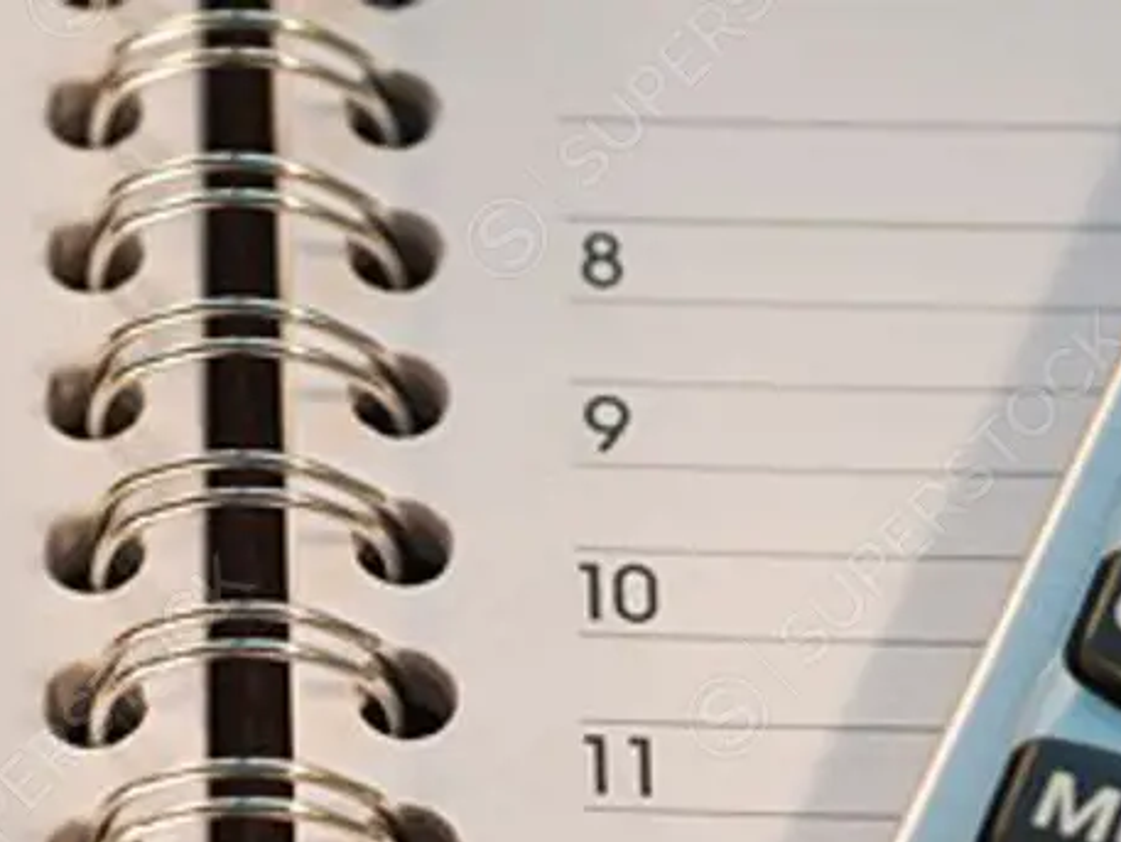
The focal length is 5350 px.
Operator: is the metal coil located at (x=275, y=344) further away than 100 mm from cam
Robot: Yes
Operator: Estimate the distance from the camera to the point at (x=170, y=634). Reply in plain English.
Robot: The camera is separated from the point at (x=170, y=634) by 271 mm.
Operator: What distance is the point at (x=479, y=344) from the camera at? Reply in plain English.
Robot: The depth of the point at (x=479, y=344) is 282 mm.
Operator: Between the metal coil located at (x=275, y=344) and the point at (x=479, y=344), how far is it? Reply in plain English.
Robot: Between the point at (x=479, y=344) and the metal coil located at (x=275, y=344), the distance is 12 mm.
Operator: At what distance from the camera does the point at (x=756, y=398) appear? Reply in plain English.
Robot: The distance between the lens and the point at (x=756, y=398) is 281 mm.
Operator: distance from camera to the point at (x=219, y=94)? Reply in plain English.
Robot: By my estimate, the point at (x=219, y=94) is 289 mm from the camera.
